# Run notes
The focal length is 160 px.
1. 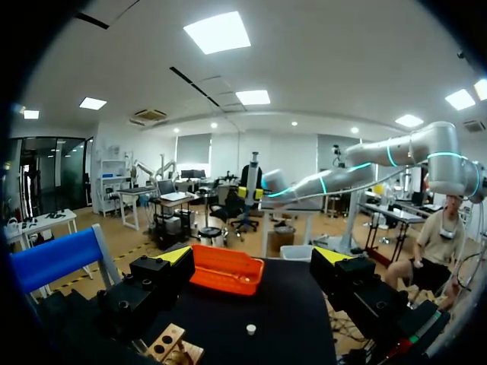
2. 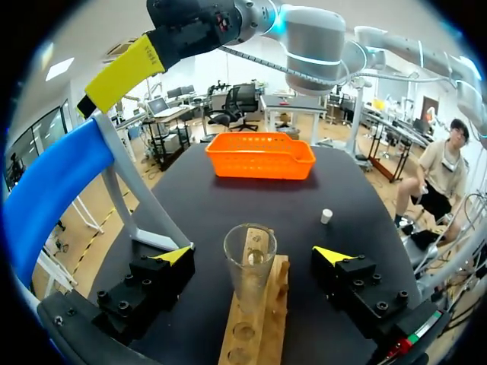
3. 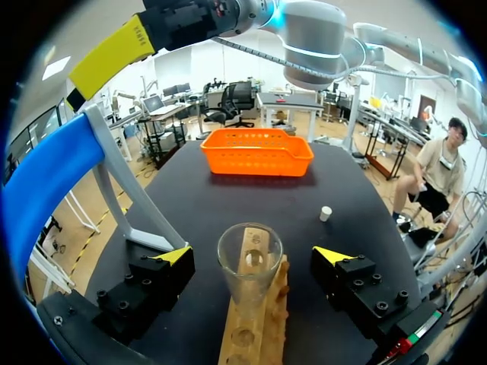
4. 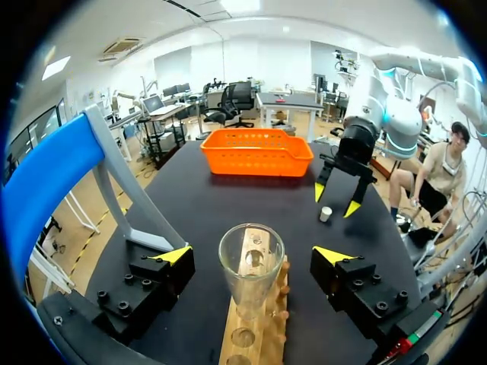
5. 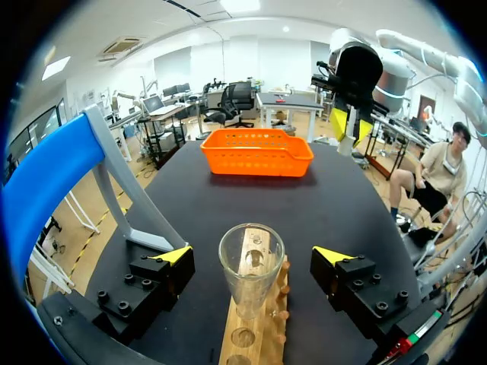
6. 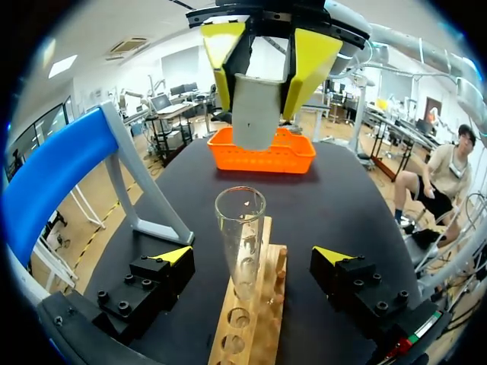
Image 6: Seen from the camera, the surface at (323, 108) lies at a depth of 1.47 metres.
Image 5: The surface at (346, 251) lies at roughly 0.25 metres from the camera.
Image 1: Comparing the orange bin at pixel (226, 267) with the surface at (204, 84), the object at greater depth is the surface at (204, 84).
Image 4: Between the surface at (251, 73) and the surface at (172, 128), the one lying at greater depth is the surface at (251, 73).
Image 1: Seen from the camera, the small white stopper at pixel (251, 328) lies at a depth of 0.28 metres.
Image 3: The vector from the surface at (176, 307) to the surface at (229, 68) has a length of 5.37 metres.
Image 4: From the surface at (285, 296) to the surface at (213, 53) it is 5.66 metres.
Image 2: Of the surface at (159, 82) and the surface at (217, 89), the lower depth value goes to the surface at (159, 82).
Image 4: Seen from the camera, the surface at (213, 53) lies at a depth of 3.55 metres.
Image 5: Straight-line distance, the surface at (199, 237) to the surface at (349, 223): 0.31 metres.
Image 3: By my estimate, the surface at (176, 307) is 0.18 metres from the camera.
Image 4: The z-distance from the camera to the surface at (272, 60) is 3.57 metres.
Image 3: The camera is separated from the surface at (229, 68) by 3.86 metres.
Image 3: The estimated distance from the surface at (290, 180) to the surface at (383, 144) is 4.05 metres.
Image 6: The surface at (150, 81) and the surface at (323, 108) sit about 2.78 metres from each other.
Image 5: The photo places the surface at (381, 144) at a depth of 2.82 metres.
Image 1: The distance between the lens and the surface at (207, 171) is 5.64 metres.
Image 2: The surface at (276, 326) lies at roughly 0.16 metres from the camera.
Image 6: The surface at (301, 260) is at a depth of 0.25 metres.
